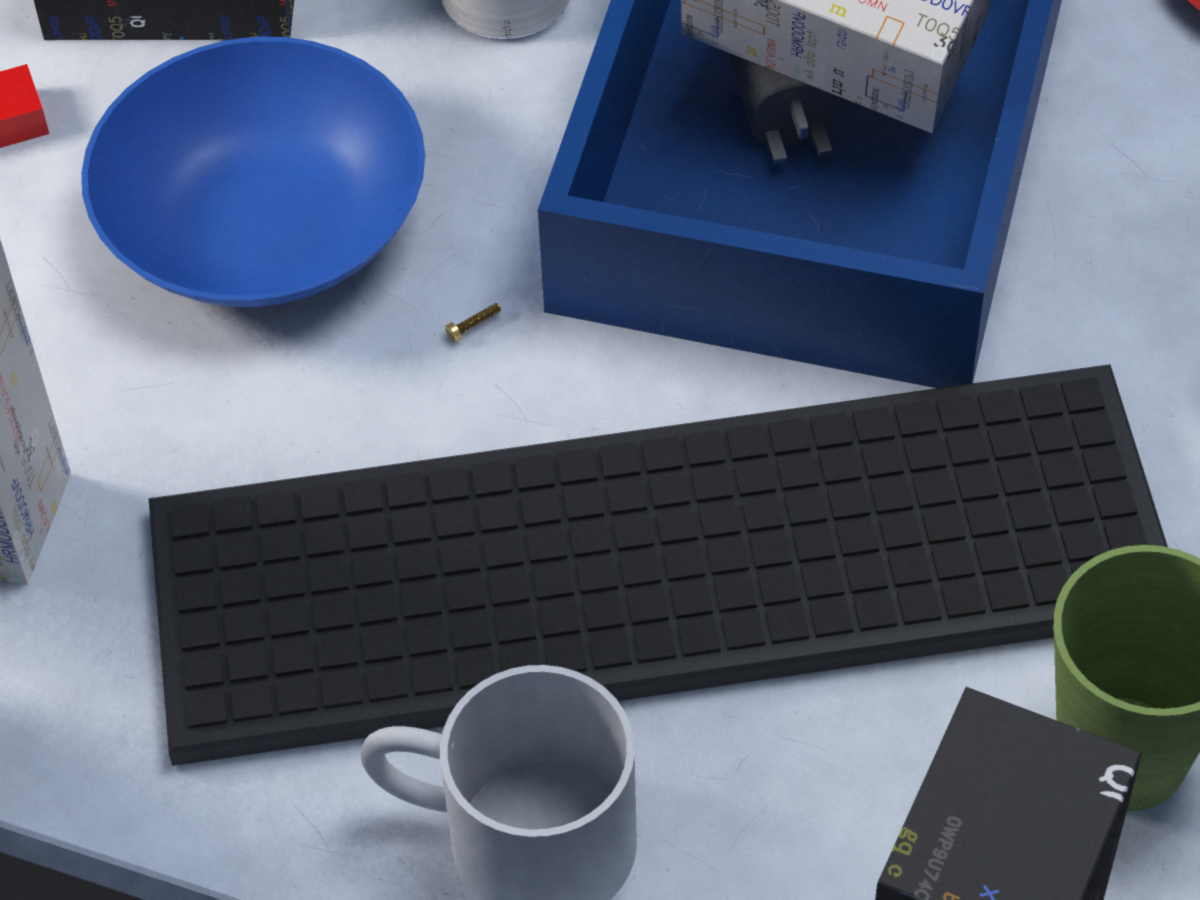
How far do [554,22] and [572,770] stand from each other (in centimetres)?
42.5

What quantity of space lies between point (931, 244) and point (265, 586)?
0.355 m

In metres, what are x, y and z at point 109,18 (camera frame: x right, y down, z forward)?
(-0.242, -0.213, 1.463)

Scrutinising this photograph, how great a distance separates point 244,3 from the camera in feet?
4.766

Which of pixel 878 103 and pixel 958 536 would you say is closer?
pixel 958 536

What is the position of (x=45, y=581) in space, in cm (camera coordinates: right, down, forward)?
(-24.2, 5.8, 129.5)

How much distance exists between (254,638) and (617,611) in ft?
0.507

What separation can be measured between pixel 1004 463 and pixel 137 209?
424 millimetres

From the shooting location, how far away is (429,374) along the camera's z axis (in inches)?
53.33

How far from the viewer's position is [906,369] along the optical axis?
4.389 feet

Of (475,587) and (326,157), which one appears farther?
(326,157)

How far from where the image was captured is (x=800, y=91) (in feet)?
4.568

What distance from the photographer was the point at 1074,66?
145.2 centimetres

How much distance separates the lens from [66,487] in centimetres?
132.3

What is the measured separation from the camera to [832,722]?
1246 millimetres

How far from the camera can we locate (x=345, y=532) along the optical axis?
128.9 cm

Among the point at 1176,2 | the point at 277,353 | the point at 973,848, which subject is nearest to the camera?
the point at 973,848
